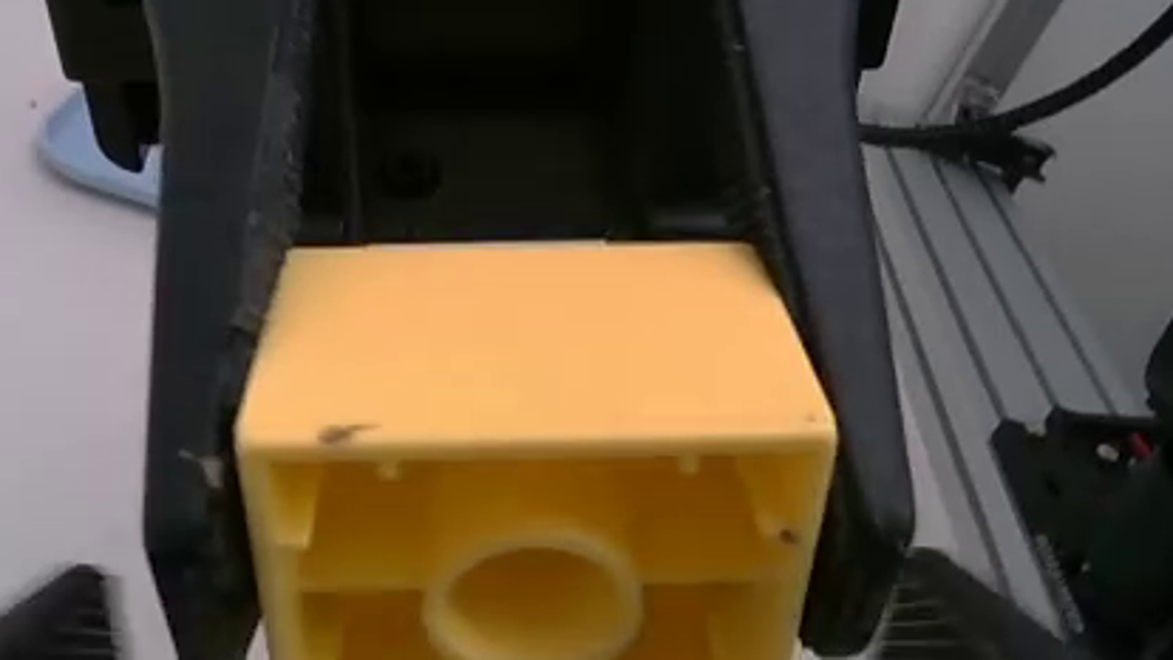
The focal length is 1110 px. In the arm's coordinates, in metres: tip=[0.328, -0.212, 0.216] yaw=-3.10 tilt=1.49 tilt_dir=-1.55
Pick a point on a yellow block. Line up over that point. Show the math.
Yellow block: pixel (536, 349)
Spot straight below the gripper: (503, 618)
Offset right in the picture ≈ -0.008 m (measured parallel to the ground, though from here the point appears right of the landing spot)
Offset up in the picture ≈ -0.012 m (measured parallel to the ground, though from here the point appears above the landing spot)
Picture right, in the arm's axes = (cos(yaw), sin(yaw)) = (cos(-3.10), sin(-3.10)) = (-0.999, -0.042)
Picture up, in the arm's axes = (-sin(yaw), cos(yaw)) = (0.042, -0.999)
Move = offset right · picture right + offset up · picture up = -0.008 · (-0.999, -0.042) + (-0.012) · (0.042, -0.999) = (0.007, 0.012) m
New position = tip + move = (0.328, -0.212) + (0.007, 0.012) = (0.335, -0.200) m
Length of the move = √(0.007² + 0.012²) = 0.014 m
Lined up before moving (within 0.02 m)? 0.014 < 0.02, so yes
